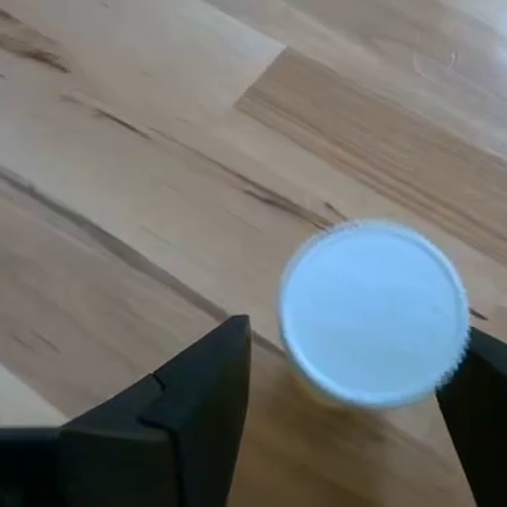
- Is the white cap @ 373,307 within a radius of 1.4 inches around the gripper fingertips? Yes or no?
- no
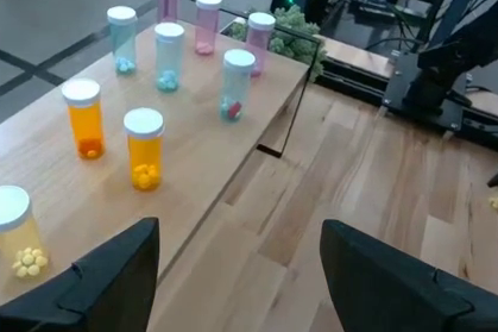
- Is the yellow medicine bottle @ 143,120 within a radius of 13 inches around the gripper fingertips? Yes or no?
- yes
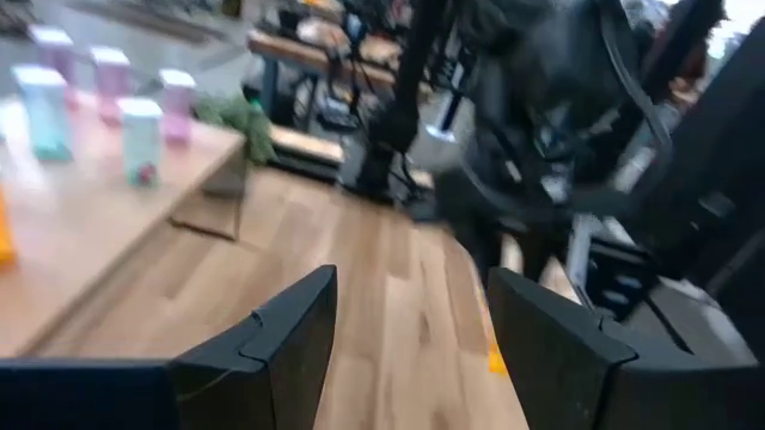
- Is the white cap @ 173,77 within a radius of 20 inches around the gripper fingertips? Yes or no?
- yes
